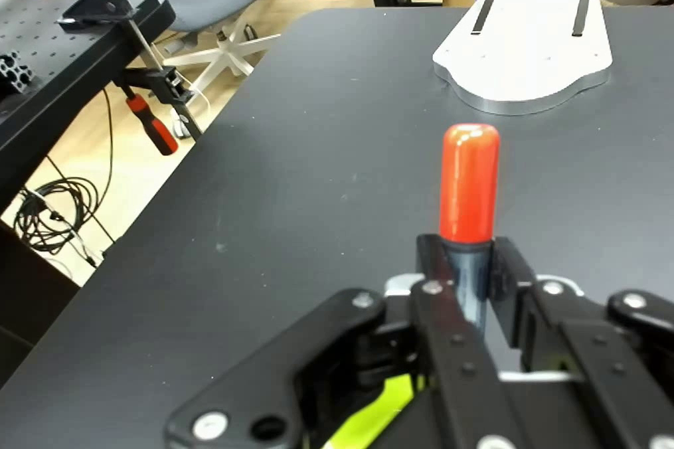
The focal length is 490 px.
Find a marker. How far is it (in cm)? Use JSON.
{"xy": [473, 141], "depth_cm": 15.0}
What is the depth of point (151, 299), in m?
0.439
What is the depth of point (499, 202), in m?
0.432
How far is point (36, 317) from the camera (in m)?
0.562
